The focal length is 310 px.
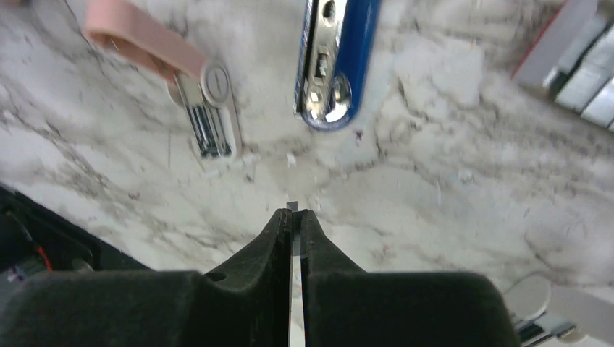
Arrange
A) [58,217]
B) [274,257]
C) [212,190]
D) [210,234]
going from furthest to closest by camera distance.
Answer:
[58,217] > [210,234] > [212,190] > [274,257]

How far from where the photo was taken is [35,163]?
0.291 meters

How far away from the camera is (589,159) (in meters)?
0.148

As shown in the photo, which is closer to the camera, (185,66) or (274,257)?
(274,257)

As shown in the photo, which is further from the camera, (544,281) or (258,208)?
(258,208)

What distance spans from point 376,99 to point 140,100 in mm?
165

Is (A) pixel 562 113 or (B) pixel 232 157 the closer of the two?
(A) pixel 562 113

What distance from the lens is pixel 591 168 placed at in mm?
149

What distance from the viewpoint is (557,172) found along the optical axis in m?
0.155

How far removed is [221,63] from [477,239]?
0.602ft

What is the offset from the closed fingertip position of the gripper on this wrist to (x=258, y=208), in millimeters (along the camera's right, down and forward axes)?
(-31, 5, 77)

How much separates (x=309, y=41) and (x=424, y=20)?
0.057m

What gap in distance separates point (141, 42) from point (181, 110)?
3.23 inches

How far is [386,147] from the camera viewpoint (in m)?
0.178

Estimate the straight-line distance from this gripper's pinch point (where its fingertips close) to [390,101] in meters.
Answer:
0.078

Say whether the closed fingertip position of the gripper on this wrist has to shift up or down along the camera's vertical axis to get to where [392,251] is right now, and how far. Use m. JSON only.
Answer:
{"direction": "down", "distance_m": 0.031}

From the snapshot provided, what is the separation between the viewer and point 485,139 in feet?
0.523

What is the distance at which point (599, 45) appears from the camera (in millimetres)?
124

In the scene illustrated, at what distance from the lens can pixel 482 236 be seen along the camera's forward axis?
18.1cm

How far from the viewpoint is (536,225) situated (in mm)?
169

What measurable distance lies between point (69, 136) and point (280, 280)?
261 millimetres

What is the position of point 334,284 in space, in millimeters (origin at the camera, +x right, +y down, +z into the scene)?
(3, 12, 33)

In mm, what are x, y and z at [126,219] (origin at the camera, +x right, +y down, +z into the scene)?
(-165, 40, 281)

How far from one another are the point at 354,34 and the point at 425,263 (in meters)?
0.144

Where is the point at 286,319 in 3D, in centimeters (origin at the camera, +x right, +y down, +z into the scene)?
(-0.8, 5.3, 11.5)

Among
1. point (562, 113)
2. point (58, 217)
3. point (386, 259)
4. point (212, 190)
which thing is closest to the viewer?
point (562, 113)

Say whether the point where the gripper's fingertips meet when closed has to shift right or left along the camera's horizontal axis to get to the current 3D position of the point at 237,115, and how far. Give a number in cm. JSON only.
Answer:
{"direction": "left", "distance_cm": 4.0}
